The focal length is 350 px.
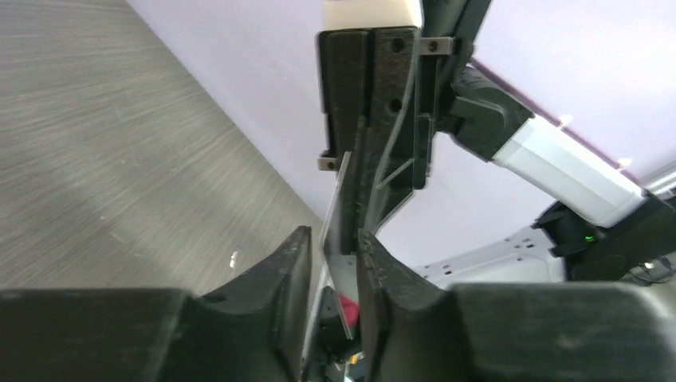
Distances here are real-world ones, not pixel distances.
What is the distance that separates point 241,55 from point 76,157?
37.8 cm

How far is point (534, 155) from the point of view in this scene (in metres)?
0.311

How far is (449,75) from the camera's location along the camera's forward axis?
269mm

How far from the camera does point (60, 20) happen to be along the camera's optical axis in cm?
44.4

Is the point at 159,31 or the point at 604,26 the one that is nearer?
the point at 604,26

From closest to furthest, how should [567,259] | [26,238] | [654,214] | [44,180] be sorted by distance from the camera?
[26,238] → [44,180] → [654,214] → [567,259]

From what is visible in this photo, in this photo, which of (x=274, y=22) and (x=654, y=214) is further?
(x=274, y=22)

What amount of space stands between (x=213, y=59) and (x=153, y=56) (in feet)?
0.359

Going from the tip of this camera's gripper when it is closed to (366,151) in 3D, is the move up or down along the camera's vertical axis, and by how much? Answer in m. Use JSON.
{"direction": "up", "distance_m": 0.040}

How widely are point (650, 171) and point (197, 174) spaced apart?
783mm

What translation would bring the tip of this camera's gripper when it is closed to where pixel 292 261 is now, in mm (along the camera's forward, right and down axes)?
(-47, -11, 3)

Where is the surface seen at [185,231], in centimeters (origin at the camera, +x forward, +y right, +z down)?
(42.0, -18.7, 4.8)

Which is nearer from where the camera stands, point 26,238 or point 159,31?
point 26,238

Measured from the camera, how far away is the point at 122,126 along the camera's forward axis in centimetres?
42.9

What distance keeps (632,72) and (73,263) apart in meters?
0.806

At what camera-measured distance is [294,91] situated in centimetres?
66.5

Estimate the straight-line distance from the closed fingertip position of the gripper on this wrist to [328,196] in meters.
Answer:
0.602

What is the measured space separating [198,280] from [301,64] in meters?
0.433

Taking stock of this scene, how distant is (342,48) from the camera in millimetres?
191

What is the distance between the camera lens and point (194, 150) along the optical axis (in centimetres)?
52.2

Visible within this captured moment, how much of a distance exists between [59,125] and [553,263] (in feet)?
1.847

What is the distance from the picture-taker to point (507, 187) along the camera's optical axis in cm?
71.6

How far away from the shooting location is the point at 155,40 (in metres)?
0.608

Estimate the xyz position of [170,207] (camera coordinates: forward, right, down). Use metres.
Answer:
(0.421, -0.206, 0.017)

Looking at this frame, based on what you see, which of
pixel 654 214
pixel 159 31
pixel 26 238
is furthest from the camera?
pixel 159 31

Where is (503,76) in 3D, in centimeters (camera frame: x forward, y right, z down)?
(58.7, 28.4, -20.0)

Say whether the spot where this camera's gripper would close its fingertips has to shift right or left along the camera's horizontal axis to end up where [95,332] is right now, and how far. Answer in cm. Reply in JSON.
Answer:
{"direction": "left", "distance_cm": 2.0}
